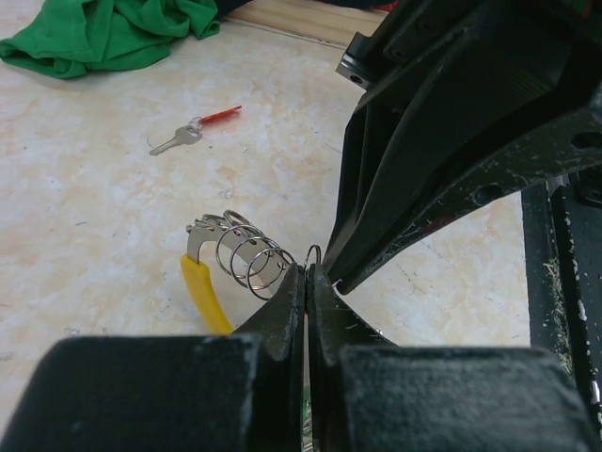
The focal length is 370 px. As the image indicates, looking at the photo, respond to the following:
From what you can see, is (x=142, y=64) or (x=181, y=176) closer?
(x=181, y=176)

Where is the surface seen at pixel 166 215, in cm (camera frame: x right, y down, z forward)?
(-11.6, -0.9, 30.4)

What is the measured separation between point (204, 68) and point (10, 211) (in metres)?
0.253

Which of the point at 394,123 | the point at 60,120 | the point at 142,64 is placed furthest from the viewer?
the point at 142,64

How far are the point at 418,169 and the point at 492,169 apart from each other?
2.1 centimetres

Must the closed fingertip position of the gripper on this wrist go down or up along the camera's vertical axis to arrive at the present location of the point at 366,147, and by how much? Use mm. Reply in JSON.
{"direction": "up", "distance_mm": 51}

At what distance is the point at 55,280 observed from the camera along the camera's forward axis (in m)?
0.261

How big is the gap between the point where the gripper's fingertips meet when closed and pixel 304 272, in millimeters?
2

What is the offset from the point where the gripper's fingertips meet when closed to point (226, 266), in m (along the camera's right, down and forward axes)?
(-0.062, 0.011, 0.132)

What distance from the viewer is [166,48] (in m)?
0.434

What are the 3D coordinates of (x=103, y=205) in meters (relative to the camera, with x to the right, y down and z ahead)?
(-0.167, -0.017, 0.303)

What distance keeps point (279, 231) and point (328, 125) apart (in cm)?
14.8

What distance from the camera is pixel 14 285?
0.838 feet

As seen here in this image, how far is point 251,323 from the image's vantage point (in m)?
0.091

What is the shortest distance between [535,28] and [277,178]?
27.3 centimetres

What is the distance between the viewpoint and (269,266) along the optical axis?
0.177 m

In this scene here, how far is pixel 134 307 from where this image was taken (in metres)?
0.256

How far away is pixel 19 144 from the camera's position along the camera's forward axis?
1.093 feet

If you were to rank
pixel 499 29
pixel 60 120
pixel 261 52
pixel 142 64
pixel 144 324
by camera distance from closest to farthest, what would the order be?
1. pixel 499 29
2. pixel 144 324
3. pixel 60 120
4. pixel 142 64
5. pixel 261 52

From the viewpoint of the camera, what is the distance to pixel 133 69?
41.6 centimetres

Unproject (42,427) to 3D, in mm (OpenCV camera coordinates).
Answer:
(-22, 17, 30)

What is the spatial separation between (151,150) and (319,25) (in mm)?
280

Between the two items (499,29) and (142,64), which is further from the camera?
(142,64)

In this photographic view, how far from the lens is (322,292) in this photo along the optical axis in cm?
11.6

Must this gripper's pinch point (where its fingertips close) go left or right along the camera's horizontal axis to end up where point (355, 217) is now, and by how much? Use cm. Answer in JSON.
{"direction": "right", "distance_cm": 1.9}

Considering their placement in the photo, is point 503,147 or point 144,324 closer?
point 503,147

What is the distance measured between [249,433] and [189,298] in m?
0.242
